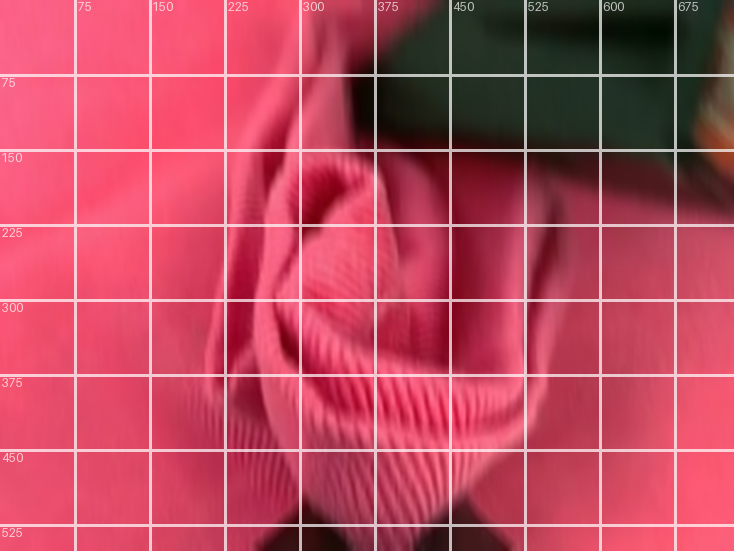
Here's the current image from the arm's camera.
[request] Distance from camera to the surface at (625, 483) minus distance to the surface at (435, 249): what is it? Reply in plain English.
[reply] Estimated 3 cm.
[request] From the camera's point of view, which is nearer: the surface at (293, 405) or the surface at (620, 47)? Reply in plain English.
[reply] It's the surface at (293, 405).
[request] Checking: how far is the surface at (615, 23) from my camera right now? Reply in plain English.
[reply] 15 cm or so.
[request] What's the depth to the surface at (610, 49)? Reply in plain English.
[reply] Around 15 cm.
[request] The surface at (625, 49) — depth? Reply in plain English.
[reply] Maybe 15 cm.
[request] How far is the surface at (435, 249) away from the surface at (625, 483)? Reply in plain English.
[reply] It comes to 7 cm.
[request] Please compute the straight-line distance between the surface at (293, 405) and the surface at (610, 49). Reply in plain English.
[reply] ~8 cm
